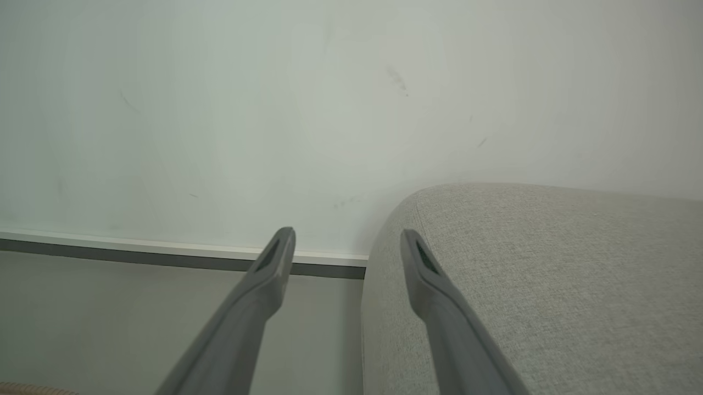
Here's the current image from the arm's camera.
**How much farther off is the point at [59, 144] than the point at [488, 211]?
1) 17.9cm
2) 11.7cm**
1) 17.9cm

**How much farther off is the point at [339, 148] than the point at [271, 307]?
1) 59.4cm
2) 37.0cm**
2) 37.0cm

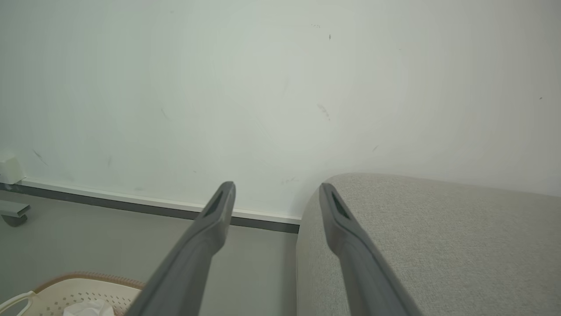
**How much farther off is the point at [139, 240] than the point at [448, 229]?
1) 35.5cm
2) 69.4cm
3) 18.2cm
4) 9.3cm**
1) 35.5cm

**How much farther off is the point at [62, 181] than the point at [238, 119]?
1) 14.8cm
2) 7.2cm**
1) 14.8cm

